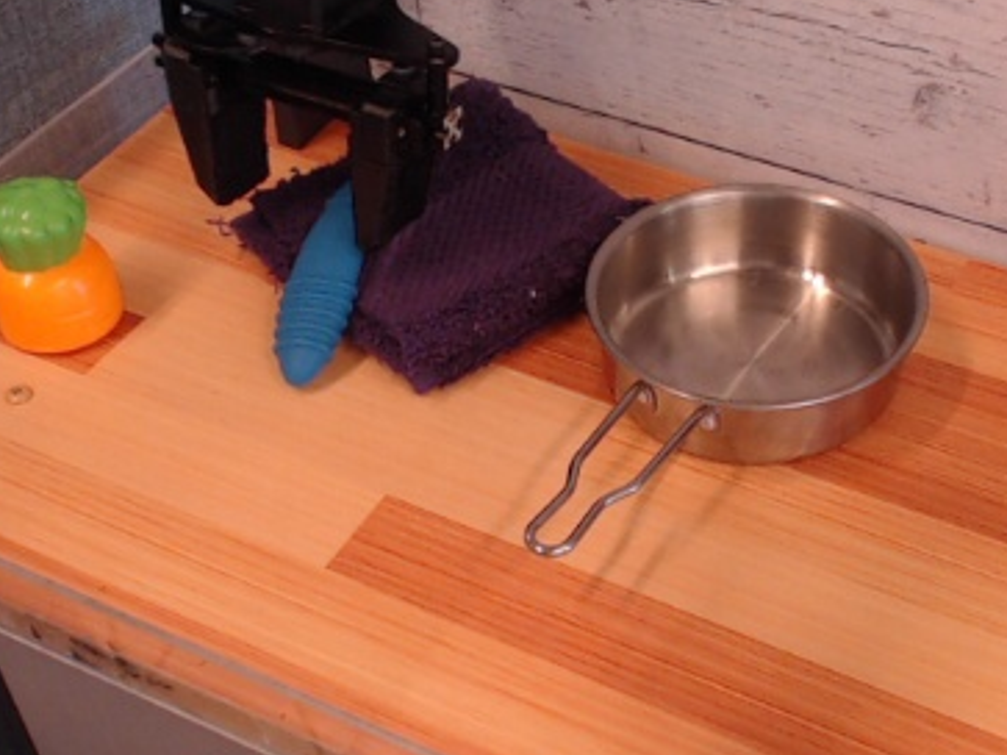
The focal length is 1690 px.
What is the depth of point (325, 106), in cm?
49.2
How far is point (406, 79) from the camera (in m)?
0.478
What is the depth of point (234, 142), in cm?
52.1
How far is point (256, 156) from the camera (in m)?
0.535
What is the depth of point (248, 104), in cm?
52.1
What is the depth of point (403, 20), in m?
0.482
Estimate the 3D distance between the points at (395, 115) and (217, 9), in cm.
6.2
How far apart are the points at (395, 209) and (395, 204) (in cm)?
0.2
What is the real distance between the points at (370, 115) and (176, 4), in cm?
7.7
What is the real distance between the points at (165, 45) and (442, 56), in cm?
9.0
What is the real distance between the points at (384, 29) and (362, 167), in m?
0.040
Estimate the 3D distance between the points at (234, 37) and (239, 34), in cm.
0.2
